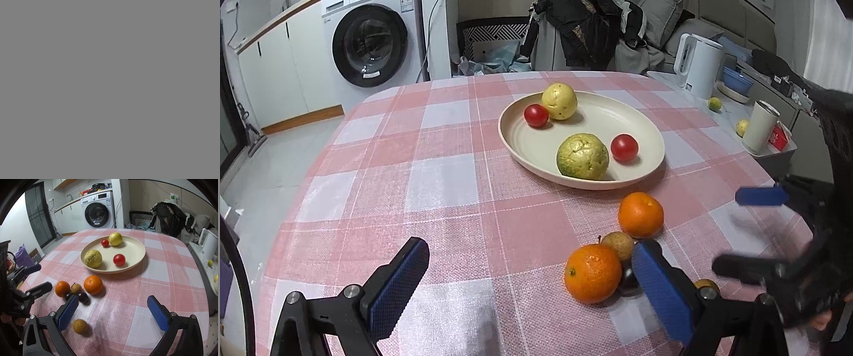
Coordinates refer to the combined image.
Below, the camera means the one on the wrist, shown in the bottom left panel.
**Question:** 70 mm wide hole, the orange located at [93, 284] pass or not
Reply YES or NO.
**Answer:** YES.

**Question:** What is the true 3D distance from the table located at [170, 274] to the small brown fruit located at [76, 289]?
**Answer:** 228 mm.

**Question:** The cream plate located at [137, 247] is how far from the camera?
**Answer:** 253 mm.

